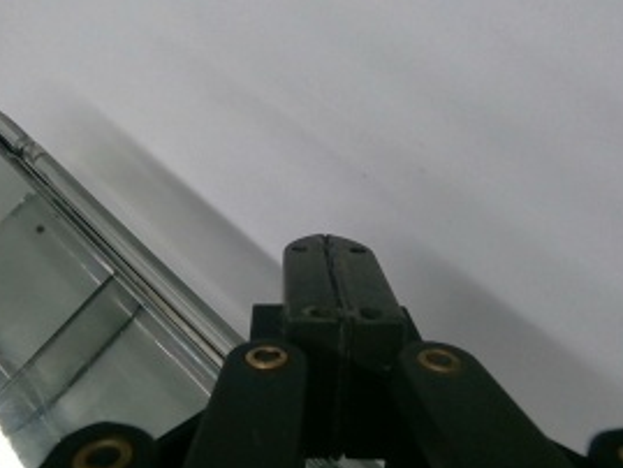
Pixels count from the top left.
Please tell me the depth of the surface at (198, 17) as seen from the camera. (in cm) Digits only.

18.9

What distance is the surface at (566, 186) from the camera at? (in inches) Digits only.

6.1

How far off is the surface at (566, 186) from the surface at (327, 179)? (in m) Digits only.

0.071

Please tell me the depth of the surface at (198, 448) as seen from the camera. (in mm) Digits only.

53

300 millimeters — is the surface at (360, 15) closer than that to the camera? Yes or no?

Yes.

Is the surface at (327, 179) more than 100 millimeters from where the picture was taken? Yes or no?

Yes.

